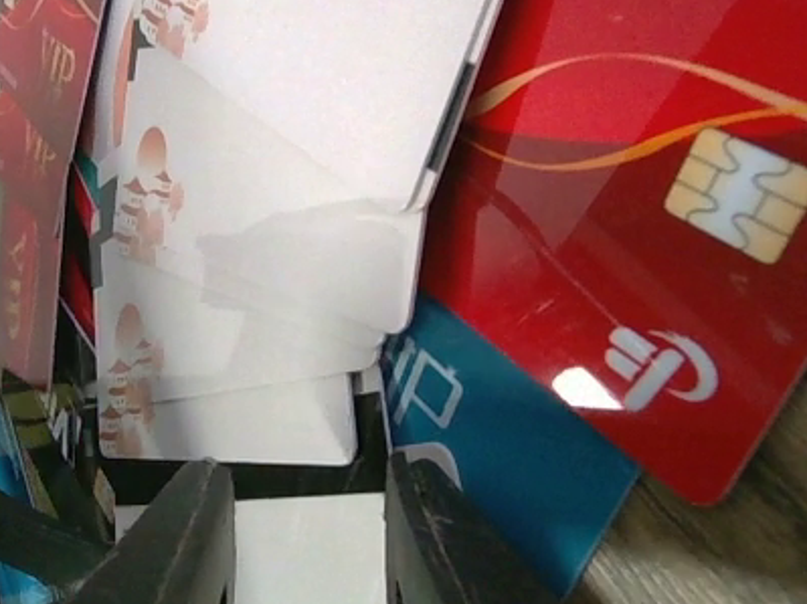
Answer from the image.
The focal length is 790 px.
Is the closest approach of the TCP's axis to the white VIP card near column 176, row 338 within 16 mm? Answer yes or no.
no
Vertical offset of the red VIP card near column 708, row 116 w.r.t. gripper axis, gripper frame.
up: 50 mm
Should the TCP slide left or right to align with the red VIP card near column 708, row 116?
right
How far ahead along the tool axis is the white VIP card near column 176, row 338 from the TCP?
about 51 mm
